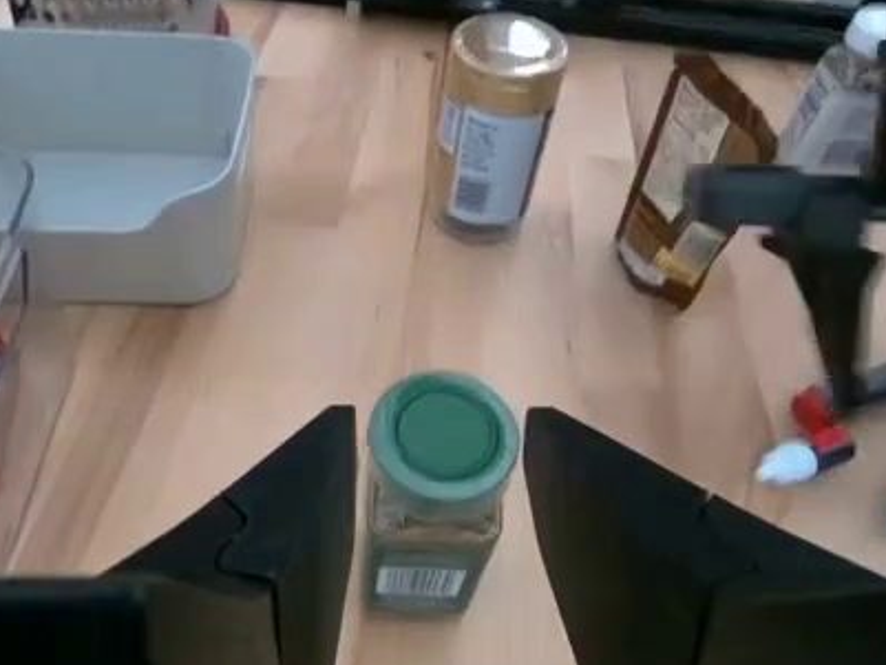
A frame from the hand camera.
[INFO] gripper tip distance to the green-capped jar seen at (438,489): 9 centimeters
